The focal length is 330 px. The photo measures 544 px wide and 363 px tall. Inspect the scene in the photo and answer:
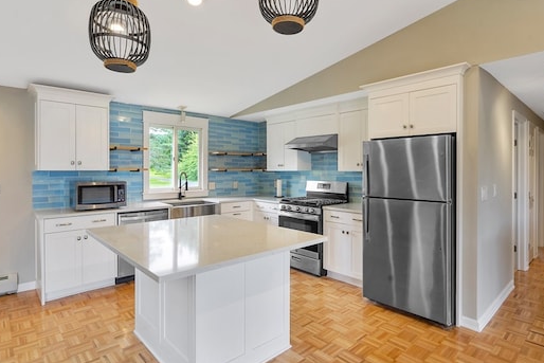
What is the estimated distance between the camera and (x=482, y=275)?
8.99ft

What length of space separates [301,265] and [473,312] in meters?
2.00

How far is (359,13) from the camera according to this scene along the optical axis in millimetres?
2709

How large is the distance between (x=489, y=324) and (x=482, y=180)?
124 centimetres

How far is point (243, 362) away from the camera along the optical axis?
86.4 inches

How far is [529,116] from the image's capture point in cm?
427

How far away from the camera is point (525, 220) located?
4.14 m

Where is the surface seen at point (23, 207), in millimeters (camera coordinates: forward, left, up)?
(3762, 2704, -281)

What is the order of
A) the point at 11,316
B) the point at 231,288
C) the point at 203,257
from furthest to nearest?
1. the point at 11,316
2. the point at 231,288
3. the point at 203,257

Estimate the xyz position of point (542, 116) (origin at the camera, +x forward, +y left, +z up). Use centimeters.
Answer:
(489, -424, 101)

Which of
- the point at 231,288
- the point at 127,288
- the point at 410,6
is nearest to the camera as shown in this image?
the point at 231,288

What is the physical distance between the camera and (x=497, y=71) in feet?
8.75

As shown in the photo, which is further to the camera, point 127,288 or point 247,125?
point 247,125

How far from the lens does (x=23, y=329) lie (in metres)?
2.92

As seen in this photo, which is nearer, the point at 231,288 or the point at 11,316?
the point at 231,288

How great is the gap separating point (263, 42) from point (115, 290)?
10.1ft

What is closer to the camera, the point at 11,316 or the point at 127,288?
the point at 11,316

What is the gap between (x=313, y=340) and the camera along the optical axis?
2.59m

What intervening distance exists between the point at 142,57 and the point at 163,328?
175 centimetres

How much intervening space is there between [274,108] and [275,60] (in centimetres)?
114

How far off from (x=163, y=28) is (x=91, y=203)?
2124mm

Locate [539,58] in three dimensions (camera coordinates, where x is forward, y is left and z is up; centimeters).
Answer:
(235, -203, 93)

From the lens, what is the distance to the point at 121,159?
4.34 metres
